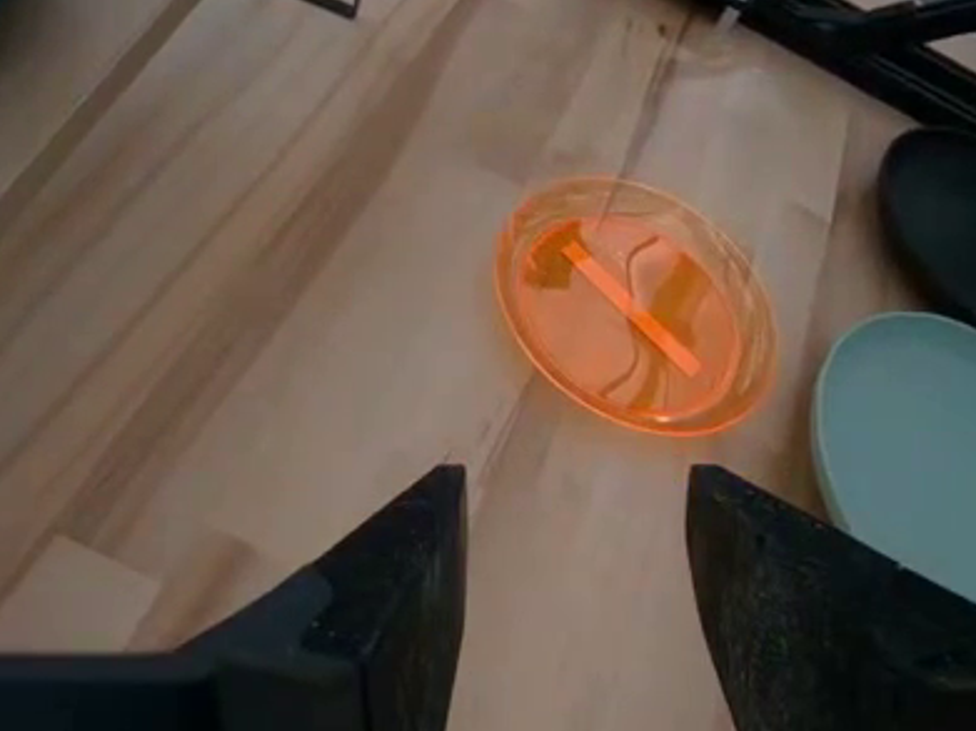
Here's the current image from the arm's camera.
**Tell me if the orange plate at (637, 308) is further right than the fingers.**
yes

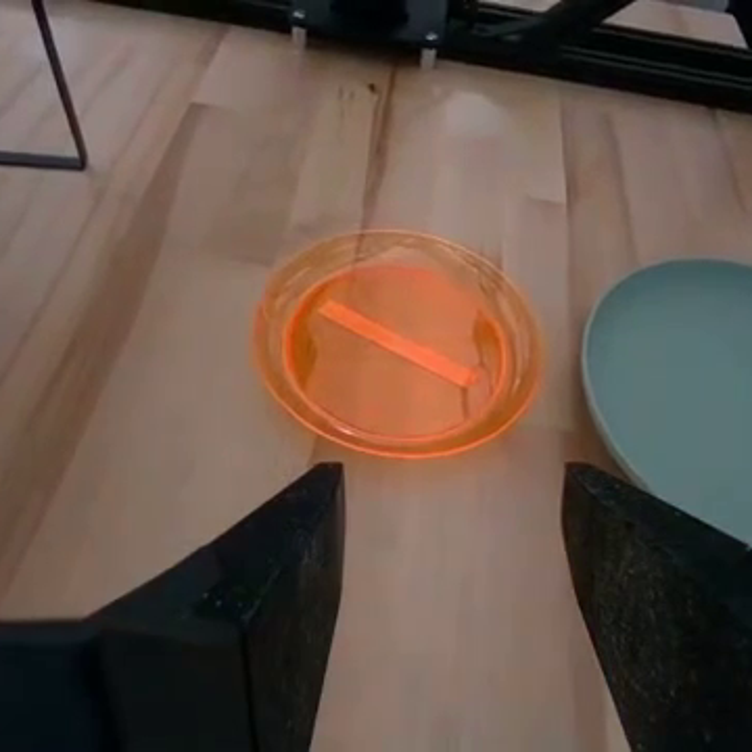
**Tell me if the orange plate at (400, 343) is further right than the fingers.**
no

